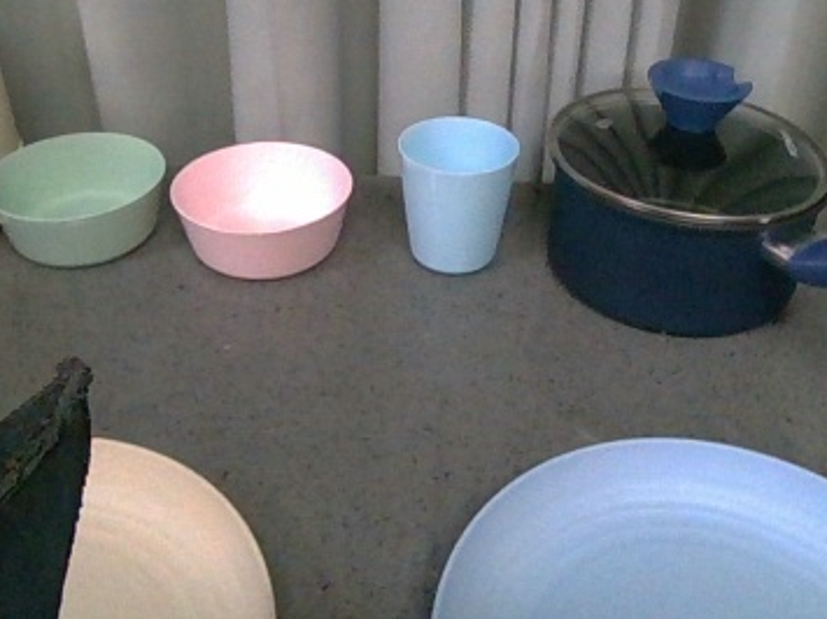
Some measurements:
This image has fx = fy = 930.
**Give the along-axis distance from the fingertip plane to the light blue plate at (655,592). Report lengths in centimetres.**
about 17.7 cm

**Would the gripper have to move left or right to meet the light blue plate at (655,592)?**
right

**Should the arm shift up or down, in the image from its camera, to be aimed at the light blue plate at (655,592)?**
down

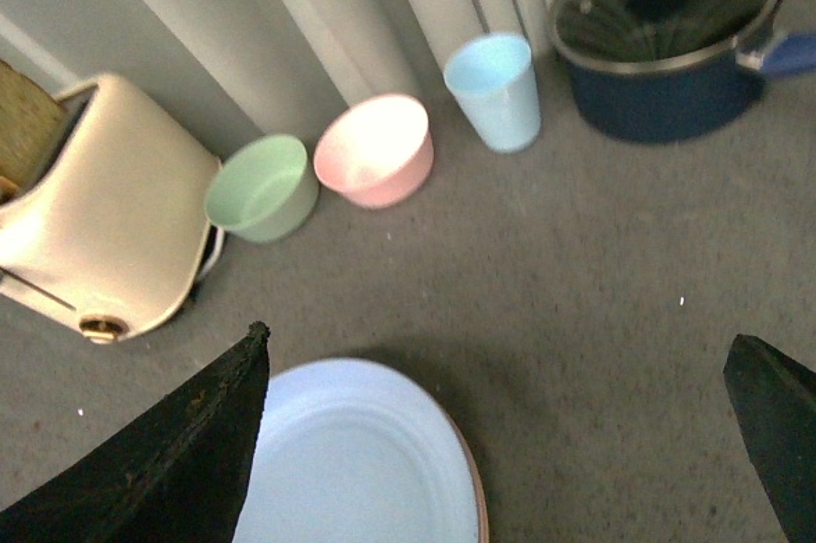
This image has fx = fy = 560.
**Give the along-axis distance from the fingertip plane to the cream plate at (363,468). Report lengths in centimetres.**
about 15.2 cm

**Would the gripper have to move left or right to meet the cream plate?**
left

**Should the arm shift up or down, in the image from its camera, to be aimed at the cream plate?**
down

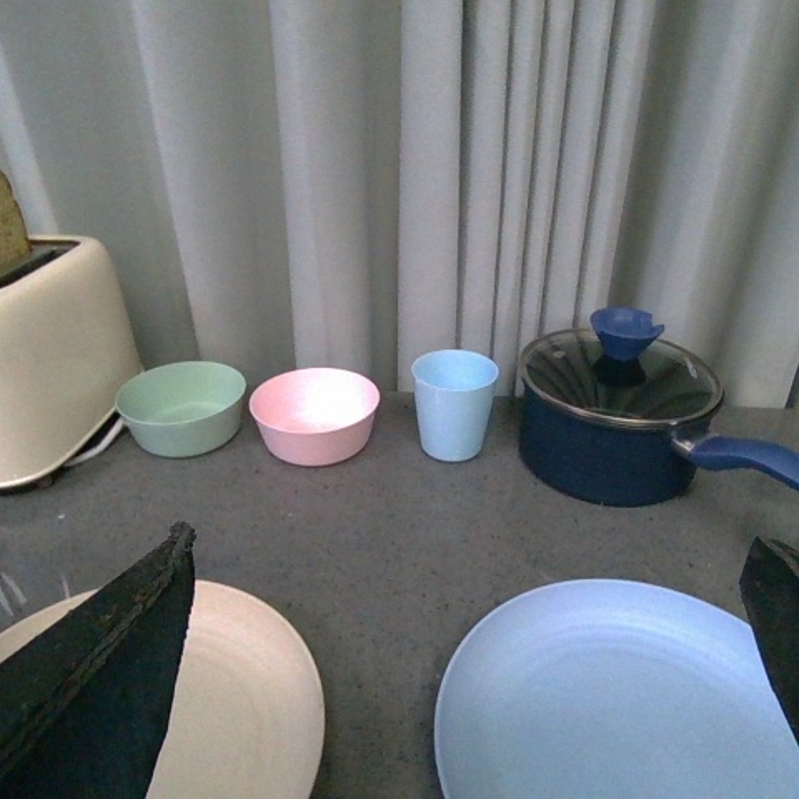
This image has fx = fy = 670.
**Give the along-axis distance from the fingertip plane to the cream plate at (247,711). Report lengths in centimetres.**
about 15.4 cm

**Would the gripper have to move left or right to meet the cream plate at (247,711)?**
left

**Should the arm shift up or down, in the image from its camera, to be aimed at the light blue plate at (591,689)?**
down

